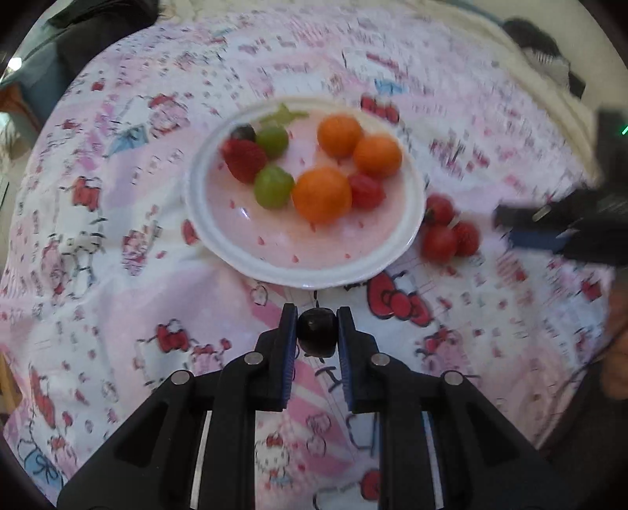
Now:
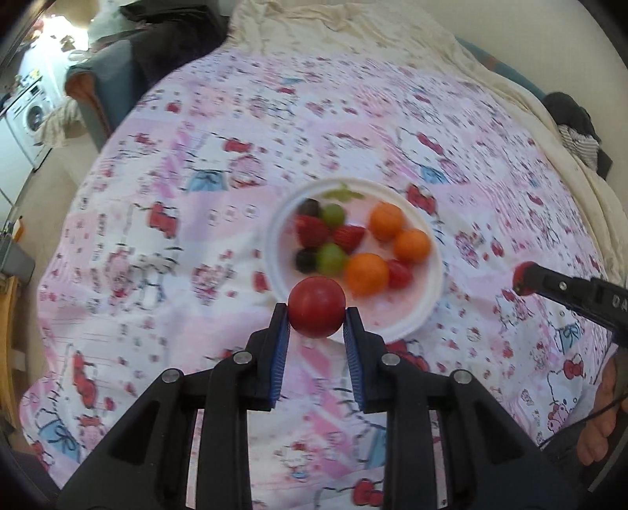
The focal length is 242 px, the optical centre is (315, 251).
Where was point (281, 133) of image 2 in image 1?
[210, 77]
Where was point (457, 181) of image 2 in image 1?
[420, 91]
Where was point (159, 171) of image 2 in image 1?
[82, 146]
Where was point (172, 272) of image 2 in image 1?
[101, 249]
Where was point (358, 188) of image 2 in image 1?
[301, 106]
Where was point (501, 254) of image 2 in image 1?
[486, 164]
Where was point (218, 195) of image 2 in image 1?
[139, 151]
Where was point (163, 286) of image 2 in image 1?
[93, 267]
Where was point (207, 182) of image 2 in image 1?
[128, 140]
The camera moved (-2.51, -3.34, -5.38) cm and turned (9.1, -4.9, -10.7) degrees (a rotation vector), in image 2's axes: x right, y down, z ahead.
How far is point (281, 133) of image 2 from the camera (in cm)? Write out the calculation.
Match in image 1: (210, 77)
Lens distortion: too large to triangulate
Estimated depth ~ 34.2 cm
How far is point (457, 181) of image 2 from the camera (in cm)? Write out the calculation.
Match in image 1: (420, 91)
Lens distortion: too large to triangulate
Estimated depth ~ 32.7 cm
